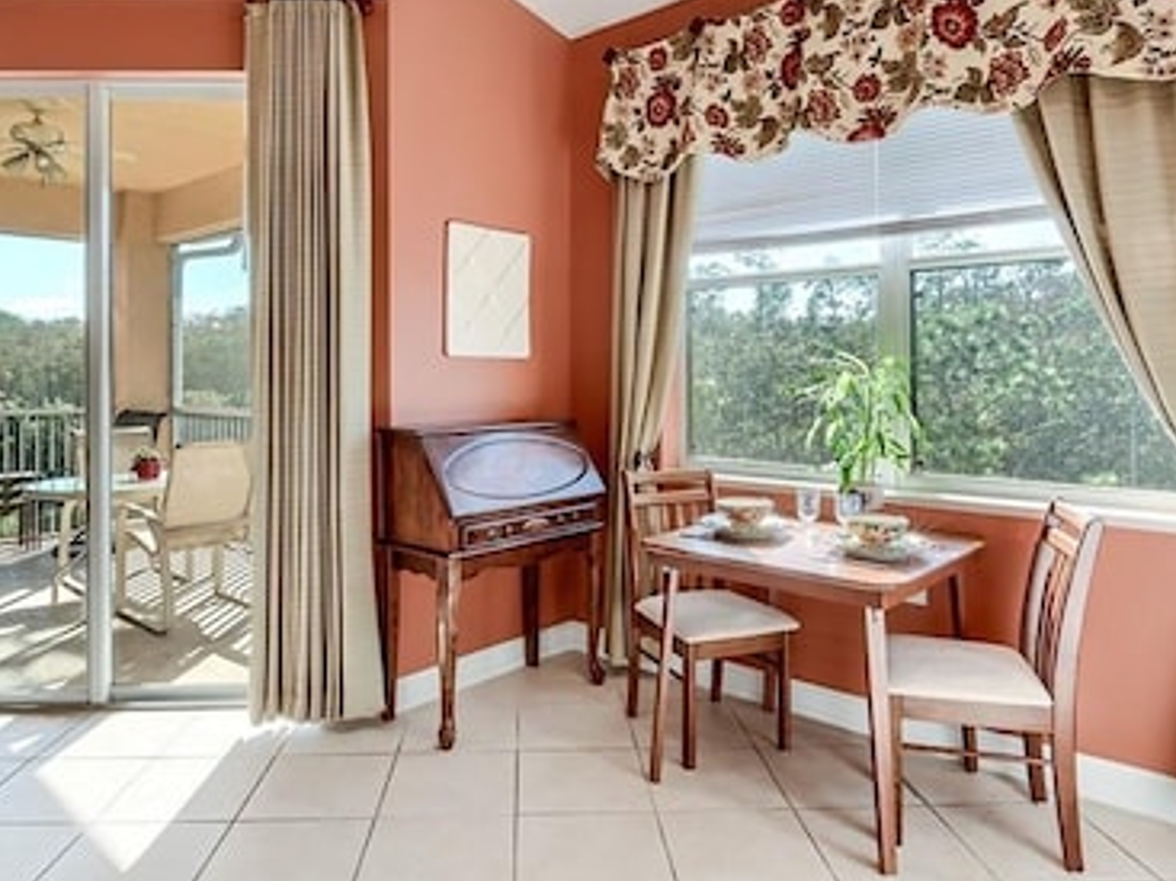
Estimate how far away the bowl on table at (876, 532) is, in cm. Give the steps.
Endpoints: (844, 529), (909, 529)
Physical span ≈ 19.5 cm
Span in pixels = 909 − 844 = 65 px
Focal length ≈ 780 px
Depth = focal length × physical span / span in pixels = 780 × 19.5 / 65 = 234.0 cm
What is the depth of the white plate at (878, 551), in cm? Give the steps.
Endpoints: (840, 551), (927, 548)
Physical span ≈ 25.5 cm
Span in pixels = √((927 − 840)² + (551 − 548)²) = 87 px
Depth = focal length × physical span / span in pixels = 780 × 25.5 / 87 = 228.6 cm
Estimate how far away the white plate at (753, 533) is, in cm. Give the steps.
Endpoints: (699, 524), (795, 527)
Physical span ≈ 31.2 cm
Span in pixels = √((795 − 699)² + (527 − 524)²) = 96 px
Depth = focal length × physical span / span in pixels = 780 × 31.2 / 96 = 253.5 cm
